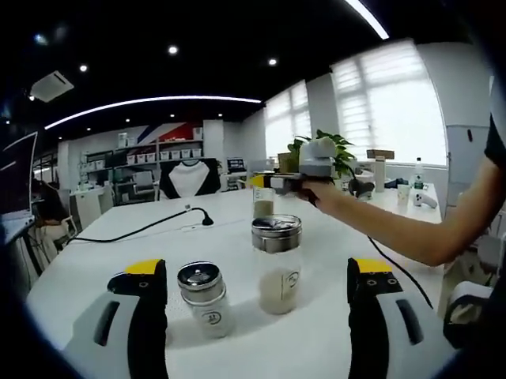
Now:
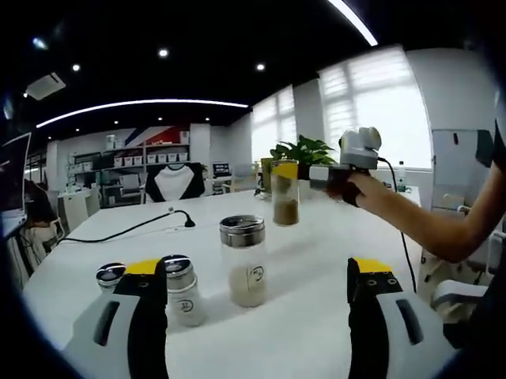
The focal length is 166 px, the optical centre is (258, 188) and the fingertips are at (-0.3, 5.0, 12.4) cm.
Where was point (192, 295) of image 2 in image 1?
[220, 307]
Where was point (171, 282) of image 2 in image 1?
[198, 294]
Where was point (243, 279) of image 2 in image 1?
[278, 286]
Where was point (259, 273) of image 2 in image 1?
[294, 279]
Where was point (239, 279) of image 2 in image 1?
[273, 286]
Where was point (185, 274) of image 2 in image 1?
[214, 285]
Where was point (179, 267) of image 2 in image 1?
[206, 276]
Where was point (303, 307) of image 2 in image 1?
[335, 312]
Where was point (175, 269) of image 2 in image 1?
[201, 279]
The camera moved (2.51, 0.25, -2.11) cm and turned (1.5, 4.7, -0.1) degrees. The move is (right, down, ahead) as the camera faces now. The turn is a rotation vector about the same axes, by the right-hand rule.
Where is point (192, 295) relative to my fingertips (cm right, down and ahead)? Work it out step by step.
In image 1: (220, 307)
Lens distortion: noticeable, but triangulation still works here
Corrected for the turn = (220, 307) rotated by (-1.5, -4.7, 0.1) degrees = (204, 316)
Shift in y = 316 − 295 = 21 px
Pixels from centre = 316 − 188 = 128 px
Depth = (focal length × move down − pixels from centre × move ahead) / shift = (166 × 0.25 − 128 × (-2.11)) / 21 = (41.5 − (-270.08)) / 21 = 311.58 / 21 = 14.8 cm
Right of the camera ≈ -7.4 cm
Down from the camera ≈ 12.1 cm
From the fingertips = (right, down, depth) − fingertips = (-7.4, 12.1, 14.8) − (-0.3, 5.0, 12.4) = (-7.1, 7.1, 2.4) cm
Would closing now pinch that exact spot? no
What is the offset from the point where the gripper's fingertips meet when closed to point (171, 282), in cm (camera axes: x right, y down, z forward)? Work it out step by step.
In image 1: (198, 294)
Lens distortion: noticeable, but triangulation still works here
Corrected for the turn = (198, 294) rotated by (-1.5, -4.7, 0.1) degrees = (181, 304)
Shift in y = 304 − 282 = 22 px
Pixels from centre = 304 − 188 = 116 px
Depth = (focal length × move down − pixels from centre × move ahead) / shift = (166 × 0.25 − 116 × (-2.11)) / 22 = (41.5 − (-244.76)) / 22 = 286.26 / 22 = 13.0 cm
Right of the camera ≈ -8.6 cm
Down from the camera ≈ 9.4 cm
From the fingertips = (right, down, depth) − fingertips = (-8.6, 9.4, 13.0) − (-0.3, 5.0, 12.4) = (-8.3, 4.4, 0.6) cm
Would closing now pinch that exact spot? no
